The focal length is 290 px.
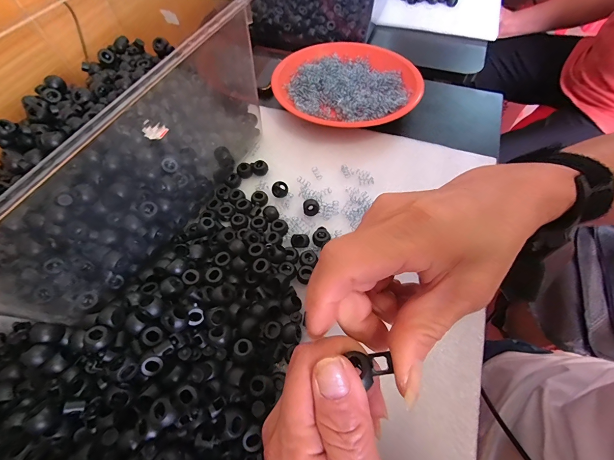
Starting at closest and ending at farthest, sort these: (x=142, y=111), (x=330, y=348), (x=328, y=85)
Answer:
(x=330, y=348)
(x=142, y=111)
(x=328, y=85)

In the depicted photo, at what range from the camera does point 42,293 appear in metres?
0.227

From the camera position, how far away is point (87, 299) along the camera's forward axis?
0.229 metres

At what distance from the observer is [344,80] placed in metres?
0.400

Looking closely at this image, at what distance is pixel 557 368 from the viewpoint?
320 millimetres

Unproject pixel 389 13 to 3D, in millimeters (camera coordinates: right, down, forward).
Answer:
(152, -397, 535)

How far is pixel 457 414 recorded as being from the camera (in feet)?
0.714

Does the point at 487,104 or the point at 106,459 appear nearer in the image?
the point at 106,459

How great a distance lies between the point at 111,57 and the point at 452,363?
453 mm

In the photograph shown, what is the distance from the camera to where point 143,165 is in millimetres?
257

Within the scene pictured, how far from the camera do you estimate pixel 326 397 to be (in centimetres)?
12.2

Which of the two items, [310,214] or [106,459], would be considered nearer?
[106,459]

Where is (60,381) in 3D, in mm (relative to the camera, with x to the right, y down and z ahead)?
(-172, 106, 203)

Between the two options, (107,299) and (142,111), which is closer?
(107,299)

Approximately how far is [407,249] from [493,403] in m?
0.332

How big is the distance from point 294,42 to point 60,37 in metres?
0.321

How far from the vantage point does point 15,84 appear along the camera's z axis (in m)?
0.329

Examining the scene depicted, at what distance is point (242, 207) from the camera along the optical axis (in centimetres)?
30.3

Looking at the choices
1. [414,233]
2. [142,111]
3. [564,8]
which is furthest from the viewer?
[564,8]

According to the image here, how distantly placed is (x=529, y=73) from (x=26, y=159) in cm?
114.3

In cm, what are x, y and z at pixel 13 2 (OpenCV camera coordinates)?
(-30.6, -23.7, 30.4)

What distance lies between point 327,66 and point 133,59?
0.247m

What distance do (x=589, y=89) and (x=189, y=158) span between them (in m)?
0.885
